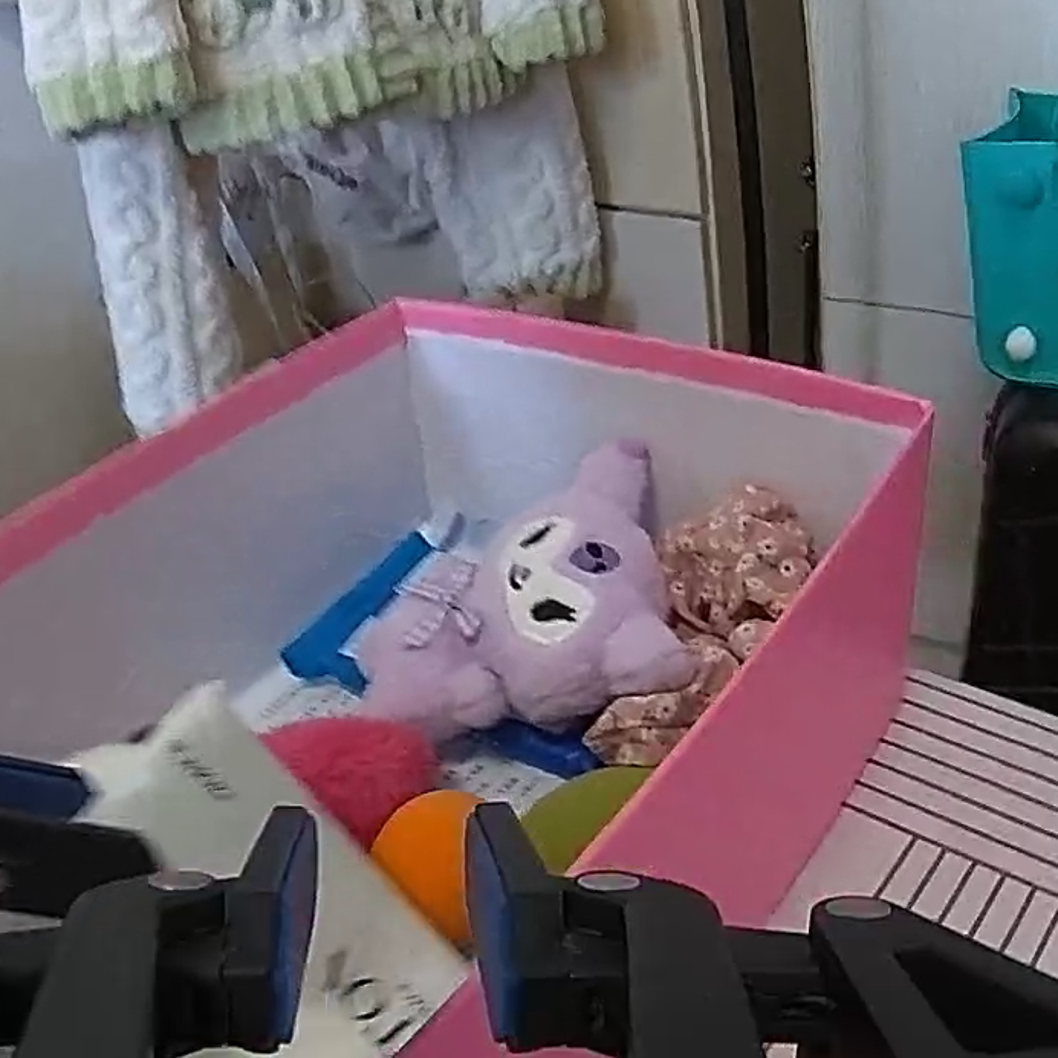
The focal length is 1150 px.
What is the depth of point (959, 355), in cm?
96.5
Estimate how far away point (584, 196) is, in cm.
122.2
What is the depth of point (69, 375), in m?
1.58
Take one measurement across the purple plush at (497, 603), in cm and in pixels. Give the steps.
Real span ~ 9.7 cm
Edges: (363, 631), (661, 569)
Span in the image = sqrt((661 - 363)**2 + (631 - 569)**2) = 304 px
